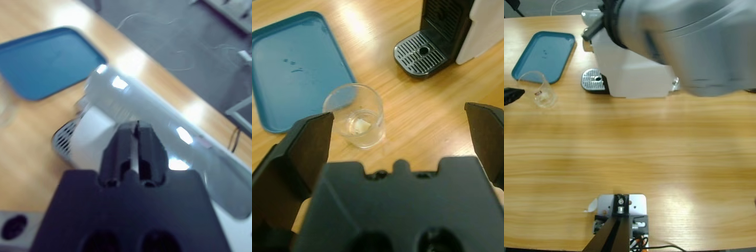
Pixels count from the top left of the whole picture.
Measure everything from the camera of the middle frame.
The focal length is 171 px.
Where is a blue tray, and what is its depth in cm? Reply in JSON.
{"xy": [293, 67], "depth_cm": 32.2}
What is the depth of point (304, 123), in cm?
9.0
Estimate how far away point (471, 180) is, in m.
0.051
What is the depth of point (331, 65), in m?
0.324
